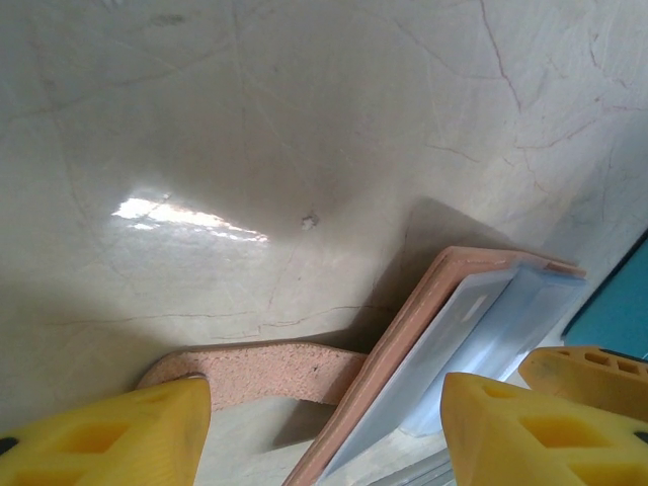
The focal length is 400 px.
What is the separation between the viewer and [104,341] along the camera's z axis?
0.244 ft

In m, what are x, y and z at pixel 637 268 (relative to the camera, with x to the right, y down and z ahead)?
(0.199, 0.015, 0.245)

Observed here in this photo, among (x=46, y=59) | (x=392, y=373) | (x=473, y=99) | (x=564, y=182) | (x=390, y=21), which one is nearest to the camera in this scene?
(x=46, y=59)

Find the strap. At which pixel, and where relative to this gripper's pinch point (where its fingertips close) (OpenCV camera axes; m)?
[268, 370], offset (-0.014, -0.002, 0.013)

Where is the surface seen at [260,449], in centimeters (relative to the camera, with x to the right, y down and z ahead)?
(-2.0, 7.1, 13.8)

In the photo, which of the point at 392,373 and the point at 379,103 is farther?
the point at 392,373

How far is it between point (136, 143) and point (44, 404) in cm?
5.6

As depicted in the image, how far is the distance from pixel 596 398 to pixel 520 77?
0.155m

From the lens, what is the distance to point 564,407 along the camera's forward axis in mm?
71

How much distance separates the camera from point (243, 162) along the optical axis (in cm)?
6.8

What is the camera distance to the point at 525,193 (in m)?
0.130

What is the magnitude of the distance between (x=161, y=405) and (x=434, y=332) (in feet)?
0.257

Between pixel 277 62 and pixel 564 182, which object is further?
pixel 564 182

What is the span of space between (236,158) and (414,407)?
0.453ft

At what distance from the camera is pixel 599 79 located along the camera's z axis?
112 mm

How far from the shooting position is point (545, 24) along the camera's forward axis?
0.286 ft

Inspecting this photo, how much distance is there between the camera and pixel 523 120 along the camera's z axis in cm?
10.5

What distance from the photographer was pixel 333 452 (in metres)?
0.128
